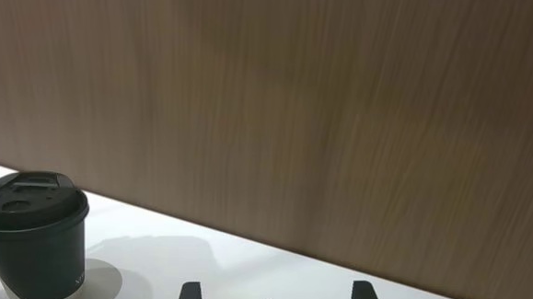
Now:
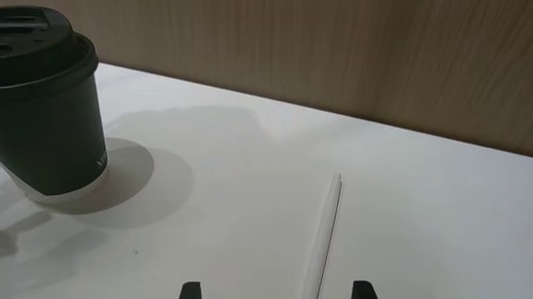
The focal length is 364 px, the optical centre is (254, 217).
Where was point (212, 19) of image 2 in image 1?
[183, 173]
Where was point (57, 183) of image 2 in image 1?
[41, 296]
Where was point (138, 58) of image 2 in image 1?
[124, 193]
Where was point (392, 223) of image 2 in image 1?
out of view
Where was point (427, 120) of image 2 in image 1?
[344, 256]
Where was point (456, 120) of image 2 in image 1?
[365, 258]
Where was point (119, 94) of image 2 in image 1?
[104, 221]
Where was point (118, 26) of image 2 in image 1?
[111, 170]
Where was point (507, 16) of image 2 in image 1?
[385, 191]
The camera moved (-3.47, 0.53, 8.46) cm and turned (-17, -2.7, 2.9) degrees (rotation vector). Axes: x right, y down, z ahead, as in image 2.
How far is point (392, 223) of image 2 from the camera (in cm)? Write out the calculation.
Match in image 1: out of view, so can't triangulate
Depth ~ 26.4 cm
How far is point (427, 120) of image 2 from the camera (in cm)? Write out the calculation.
Match in image 1: (344, 256)
Lens distortion: small
Corrected for the turn = (344, 256) rotated by (17, 2.7, -2.9) degrees = (363, 142)
Disparity in x = 363 - 427 = -64 px
Pixels from centre = 363 - 254 = 109 px
Depth = (focal length * move right - pixels from centre * move ahead) / disparity = (364 * (-3.47) - 109 * 8.46) / (-64) = (-1263.08 - 922.14) / (-64) = -2185.22 / (-64) = 34.1 cm
